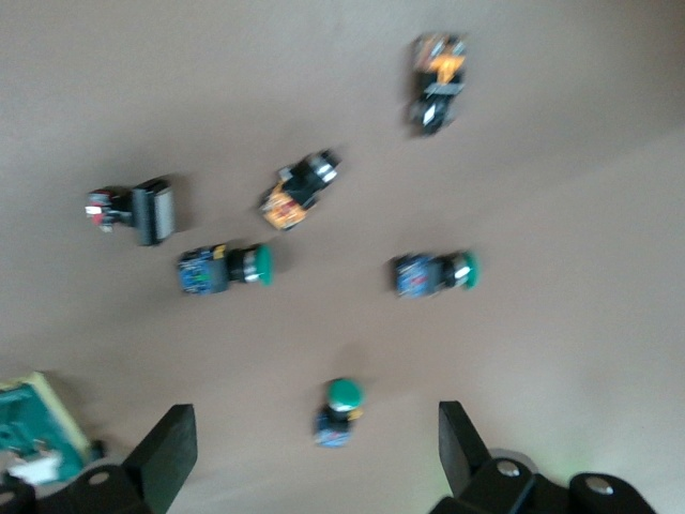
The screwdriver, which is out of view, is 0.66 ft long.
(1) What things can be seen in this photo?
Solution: Small switch-like parts, a teal object, black gripper fingers, a pale surface
(2) From this vantage point, how far off is the switch @ (28, 434), in centimetres? No need to be exact. Answer in JSON.
Solution: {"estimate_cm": 38}
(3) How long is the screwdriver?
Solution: The screwdriver is 0.66 ft long.
(4) I want to know how far the green-capped button @ (340, 406) is from the camera. In centimetres, please. No need to be exact. Answer in JSON.
Solution: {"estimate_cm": 44}
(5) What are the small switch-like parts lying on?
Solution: They are lying on a plain, pale greyish surface.
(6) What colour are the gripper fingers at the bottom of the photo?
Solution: Black
